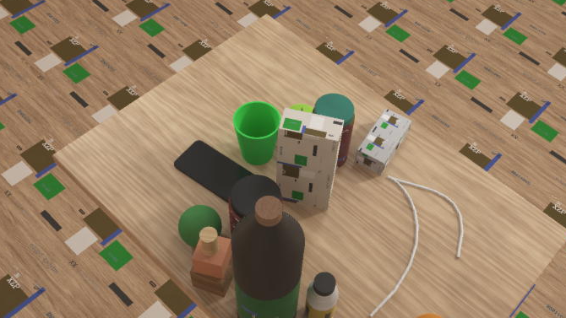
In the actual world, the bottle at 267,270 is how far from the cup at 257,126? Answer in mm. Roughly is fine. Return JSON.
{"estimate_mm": 413}

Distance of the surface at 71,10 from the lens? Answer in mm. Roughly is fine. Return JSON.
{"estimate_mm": 2650}

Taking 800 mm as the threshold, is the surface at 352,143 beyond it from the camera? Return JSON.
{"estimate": true}

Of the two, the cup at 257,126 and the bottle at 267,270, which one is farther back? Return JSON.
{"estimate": "cup"}

